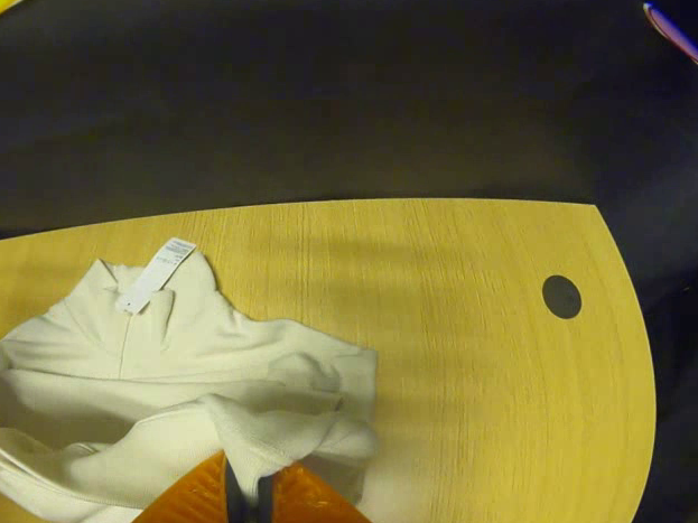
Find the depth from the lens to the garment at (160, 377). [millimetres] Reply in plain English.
The garment at (160, 377) has a depth from the camera of 291 millimetres.
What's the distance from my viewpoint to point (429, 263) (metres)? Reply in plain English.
The distance between the lens and point (429, 263) is 0.392 metres.
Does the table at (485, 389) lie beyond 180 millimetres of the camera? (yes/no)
Yes
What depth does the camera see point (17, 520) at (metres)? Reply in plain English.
From where the picture was taken, point (17, 520) is about 0.157 metres away.
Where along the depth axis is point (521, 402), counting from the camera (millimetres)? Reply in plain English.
The z-distance from the camera to point (521, 402) is 308 millimetres.
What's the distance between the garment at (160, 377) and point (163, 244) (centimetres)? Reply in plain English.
distance from the garment at (160, 377) to point (163, 244) is roughly 19.0 centimetres
